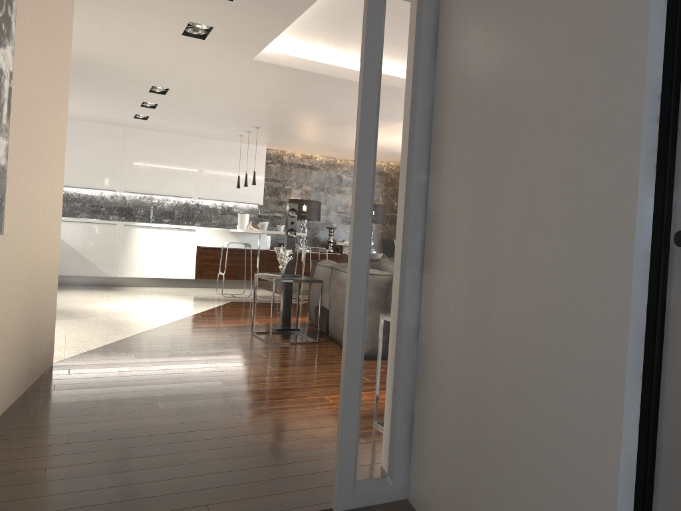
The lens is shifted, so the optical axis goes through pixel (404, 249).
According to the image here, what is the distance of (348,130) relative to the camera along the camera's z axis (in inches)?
327

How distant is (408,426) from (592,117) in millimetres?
1339

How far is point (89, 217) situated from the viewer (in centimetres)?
931

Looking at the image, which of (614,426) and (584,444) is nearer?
(614,426)

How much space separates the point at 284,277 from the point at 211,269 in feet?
16.0

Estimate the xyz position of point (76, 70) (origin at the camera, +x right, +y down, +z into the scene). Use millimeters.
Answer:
(-3388, -1847, 6046)

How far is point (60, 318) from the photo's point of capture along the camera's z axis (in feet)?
18.5

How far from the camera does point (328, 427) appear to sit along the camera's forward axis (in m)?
2.89

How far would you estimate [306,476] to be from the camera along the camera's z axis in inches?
89.8

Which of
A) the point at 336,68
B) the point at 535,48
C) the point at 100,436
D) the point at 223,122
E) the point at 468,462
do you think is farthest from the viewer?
the point at 223,122

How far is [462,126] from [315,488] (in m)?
1.41

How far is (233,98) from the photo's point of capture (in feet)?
22.3

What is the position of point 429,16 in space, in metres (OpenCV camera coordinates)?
(0.09, -0.84, 2.10)

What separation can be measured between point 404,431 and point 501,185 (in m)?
1.02

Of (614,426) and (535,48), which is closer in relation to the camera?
(614,426)

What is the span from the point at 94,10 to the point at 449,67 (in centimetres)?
357

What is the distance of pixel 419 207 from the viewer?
6.93 feet

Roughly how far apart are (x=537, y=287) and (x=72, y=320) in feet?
18.0

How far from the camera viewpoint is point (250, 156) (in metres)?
10.2

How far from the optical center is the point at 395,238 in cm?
209

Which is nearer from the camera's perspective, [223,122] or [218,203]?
[223,122]

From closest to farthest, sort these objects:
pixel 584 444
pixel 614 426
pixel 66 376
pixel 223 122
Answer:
pixel 614 426 → pixel 584 444 → pixel 66 376 → pixel 223 122

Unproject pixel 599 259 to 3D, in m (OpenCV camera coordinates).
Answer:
(0.39, 0.02, 1.18)
